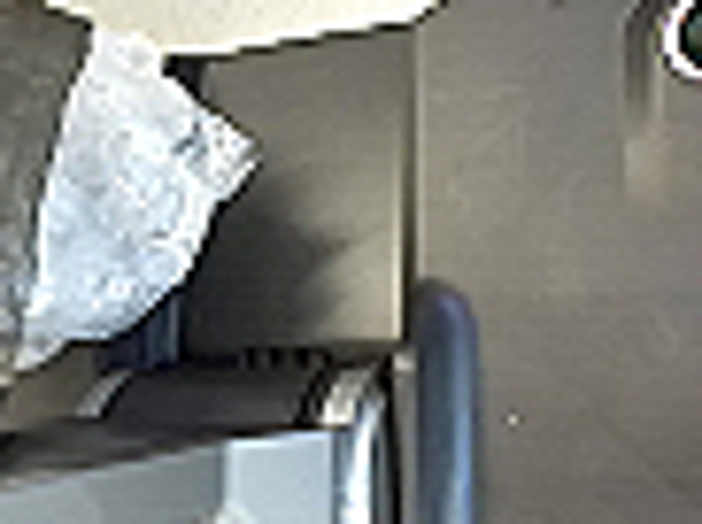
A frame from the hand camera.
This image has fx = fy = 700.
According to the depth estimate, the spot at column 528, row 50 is 405 millimeters from the camera.
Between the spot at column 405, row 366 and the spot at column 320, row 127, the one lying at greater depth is the spot at column 320, row 127.
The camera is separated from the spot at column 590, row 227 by 375 millimeters.
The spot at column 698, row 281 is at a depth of 354 millimeters.
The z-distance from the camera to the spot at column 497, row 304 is 381 millimeters.
